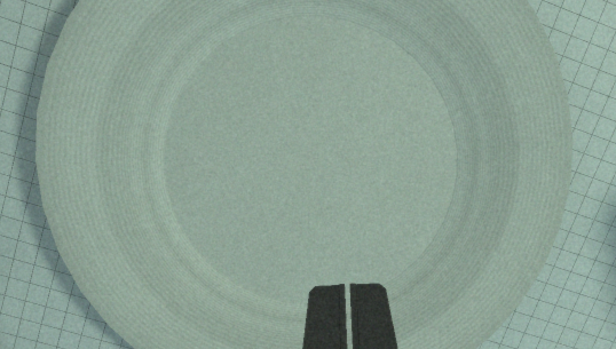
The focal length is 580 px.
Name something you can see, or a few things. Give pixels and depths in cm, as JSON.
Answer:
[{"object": "plate", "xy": [301, 143], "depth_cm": 24.8}]

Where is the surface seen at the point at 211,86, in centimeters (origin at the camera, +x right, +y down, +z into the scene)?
(-3.9, -3.6, 24.3)

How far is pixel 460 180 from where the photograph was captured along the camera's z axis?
249 mm

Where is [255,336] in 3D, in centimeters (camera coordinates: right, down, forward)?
(-2.3, 7.3, 25.9)

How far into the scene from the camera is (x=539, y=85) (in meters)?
0.231

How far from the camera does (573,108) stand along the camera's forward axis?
0.810 ft

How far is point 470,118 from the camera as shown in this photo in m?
0.242

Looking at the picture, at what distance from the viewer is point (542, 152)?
23.7 centimetres

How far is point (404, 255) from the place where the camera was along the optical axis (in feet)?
0.844

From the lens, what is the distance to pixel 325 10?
236 mm

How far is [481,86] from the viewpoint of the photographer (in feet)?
0.775
